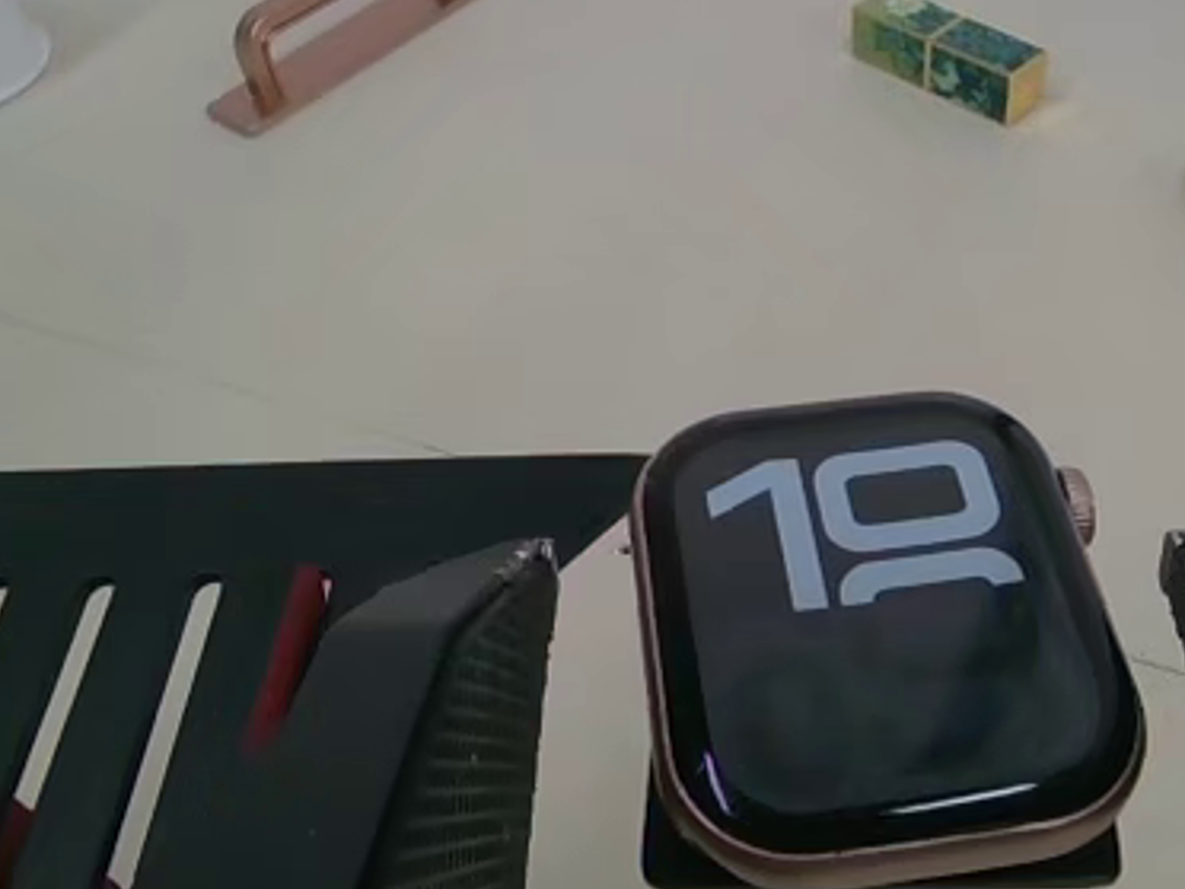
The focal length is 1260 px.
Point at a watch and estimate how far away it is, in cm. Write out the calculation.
Position in the image: (893, 693)
Edges: (649, 665), (1106, 618)
Size in the image = √((1106 − 649)² + (665 − 618)²) = 459 px
True size ≈ 3.5 cm
Distance from the camera = focal length × true size / size in the image = 1260 × 3.5 / 459 = 9.6 cm
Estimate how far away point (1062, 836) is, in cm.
8.6
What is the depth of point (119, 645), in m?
0.12
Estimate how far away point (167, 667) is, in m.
0.12
